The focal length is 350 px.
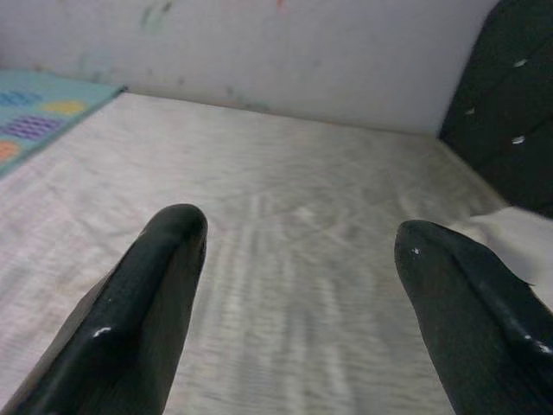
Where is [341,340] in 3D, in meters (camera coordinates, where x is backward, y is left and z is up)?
(-0.534, -0.091, -0.201)

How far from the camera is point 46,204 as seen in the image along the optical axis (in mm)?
690

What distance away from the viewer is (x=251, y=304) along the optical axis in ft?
1.842

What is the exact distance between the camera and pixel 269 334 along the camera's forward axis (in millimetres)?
521

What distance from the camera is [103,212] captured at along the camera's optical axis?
0.699 metres

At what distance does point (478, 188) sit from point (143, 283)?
1185mm

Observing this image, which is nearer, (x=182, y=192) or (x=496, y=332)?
(x=496, y=332)

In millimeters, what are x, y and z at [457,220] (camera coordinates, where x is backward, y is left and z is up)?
(-901, -448, -35)

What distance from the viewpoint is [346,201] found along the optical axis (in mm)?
891

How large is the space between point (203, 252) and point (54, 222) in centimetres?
67.5

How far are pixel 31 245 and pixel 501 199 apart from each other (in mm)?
1137

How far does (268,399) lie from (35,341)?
305 millimetres

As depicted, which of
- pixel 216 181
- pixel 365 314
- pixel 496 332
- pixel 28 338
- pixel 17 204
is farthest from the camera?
pixel 216 181

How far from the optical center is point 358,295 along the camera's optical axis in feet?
2.038

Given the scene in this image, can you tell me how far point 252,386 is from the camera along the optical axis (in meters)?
0.449

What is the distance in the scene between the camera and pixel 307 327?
54.3cm

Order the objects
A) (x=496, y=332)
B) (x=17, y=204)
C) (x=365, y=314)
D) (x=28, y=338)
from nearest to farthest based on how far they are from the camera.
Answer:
1. (x=496, y=332)
2. (x=28, y=338)
3. (x=365, y=314)
4. (x=17, y=204)

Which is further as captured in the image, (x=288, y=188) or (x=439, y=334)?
(x=288, y=188)

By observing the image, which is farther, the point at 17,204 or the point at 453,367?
the point at 17,204

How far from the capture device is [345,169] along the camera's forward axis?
3.421 ft

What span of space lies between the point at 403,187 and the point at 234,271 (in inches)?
23.47

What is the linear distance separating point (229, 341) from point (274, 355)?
6.6cm

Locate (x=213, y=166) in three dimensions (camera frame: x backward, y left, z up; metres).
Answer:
(-0.927, 0.175, 0.104)
